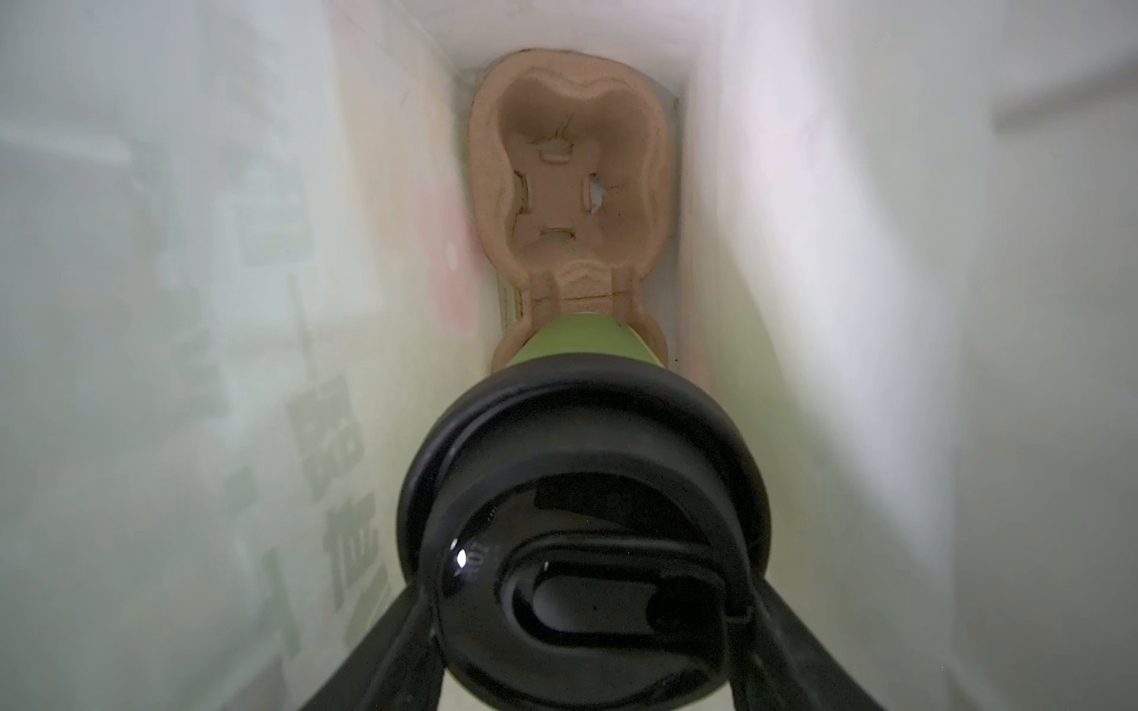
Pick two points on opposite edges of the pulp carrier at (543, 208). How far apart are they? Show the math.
True size: about 9.3 cm
Opposite edges: (472, 211), (674, 204)
Apparent size = sqrt((674 - 472)^2 + (211 - 204)^2) = 202 px
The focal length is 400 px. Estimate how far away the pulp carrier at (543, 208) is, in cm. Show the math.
Depth = focal length * true size / apparent size = 400 * 9.3 / 202 = 18.4 cm
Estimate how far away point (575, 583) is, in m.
0.073
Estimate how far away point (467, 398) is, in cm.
7.9
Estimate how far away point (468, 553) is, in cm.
7.3
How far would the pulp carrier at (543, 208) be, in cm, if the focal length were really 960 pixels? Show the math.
Depth = focal length * true size / apparent size = 960 * 9.3 / 202 = 44.2 cm
